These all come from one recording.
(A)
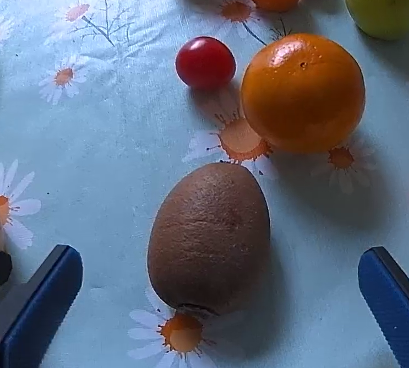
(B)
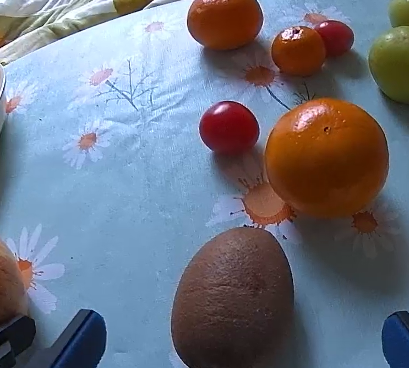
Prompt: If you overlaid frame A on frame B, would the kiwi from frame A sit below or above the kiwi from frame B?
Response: above

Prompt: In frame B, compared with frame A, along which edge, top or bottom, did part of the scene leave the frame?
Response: bottom

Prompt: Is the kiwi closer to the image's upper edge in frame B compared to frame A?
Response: no

